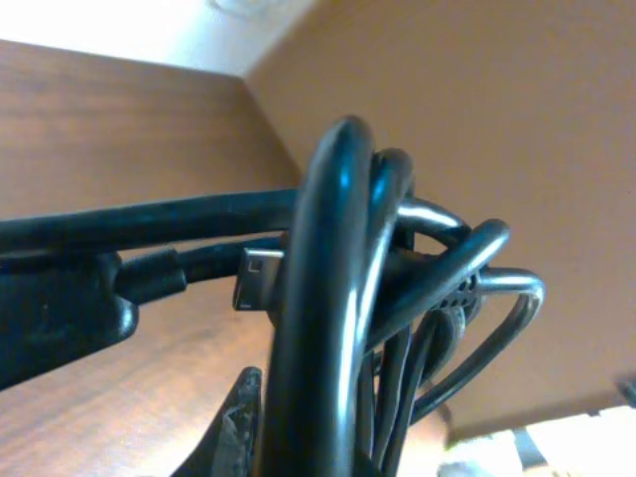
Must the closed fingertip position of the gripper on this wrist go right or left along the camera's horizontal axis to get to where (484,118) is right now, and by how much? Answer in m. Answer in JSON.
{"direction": "right", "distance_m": 0.278}

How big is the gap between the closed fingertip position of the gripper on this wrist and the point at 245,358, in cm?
44.7

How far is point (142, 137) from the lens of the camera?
570mm

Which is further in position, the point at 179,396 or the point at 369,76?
the point at 369,76

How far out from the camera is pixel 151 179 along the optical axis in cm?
54.8

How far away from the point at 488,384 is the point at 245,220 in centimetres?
83.4

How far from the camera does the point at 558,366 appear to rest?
751 mm

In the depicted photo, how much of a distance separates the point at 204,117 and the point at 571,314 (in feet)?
2.256

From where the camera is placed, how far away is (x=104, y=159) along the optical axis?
50.1cm

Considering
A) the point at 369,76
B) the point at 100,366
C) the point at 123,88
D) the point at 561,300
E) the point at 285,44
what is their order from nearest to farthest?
the point at 100,366
the point at 123,88
the point at 561,300
the point at 369,76
the point at 285,44

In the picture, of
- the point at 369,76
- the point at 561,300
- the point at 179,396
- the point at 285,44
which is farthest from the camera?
the point at 285,44

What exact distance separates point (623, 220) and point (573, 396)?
0.305 m

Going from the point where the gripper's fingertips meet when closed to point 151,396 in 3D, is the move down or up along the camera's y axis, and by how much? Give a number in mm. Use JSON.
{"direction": "down", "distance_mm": 119}

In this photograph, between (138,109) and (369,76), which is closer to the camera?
(138,109)

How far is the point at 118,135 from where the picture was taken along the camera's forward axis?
0.539 metres

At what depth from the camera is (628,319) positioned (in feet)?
2.273

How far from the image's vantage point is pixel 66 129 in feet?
1.577

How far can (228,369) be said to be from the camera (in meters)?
0.492

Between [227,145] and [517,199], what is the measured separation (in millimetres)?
491

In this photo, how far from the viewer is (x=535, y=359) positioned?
0.764 metres

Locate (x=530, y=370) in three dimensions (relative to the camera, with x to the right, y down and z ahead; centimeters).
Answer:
(36.9, 23.0, 77.0)

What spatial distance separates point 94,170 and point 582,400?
82.2cm

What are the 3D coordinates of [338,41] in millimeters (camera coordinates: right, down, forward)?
(37, -368, 807)

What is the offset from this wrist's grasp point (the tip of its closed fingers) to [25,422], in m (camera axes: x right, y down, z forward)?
(-0.218, 0.108, 0.219)

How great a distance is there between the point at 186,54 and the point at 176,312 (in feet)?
1.514

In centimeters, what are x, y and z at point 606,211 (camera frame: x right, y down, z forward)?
(43.4, -4.1, 67.5)

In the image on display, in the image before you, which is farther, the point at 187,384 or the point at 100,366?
the point at 187,384
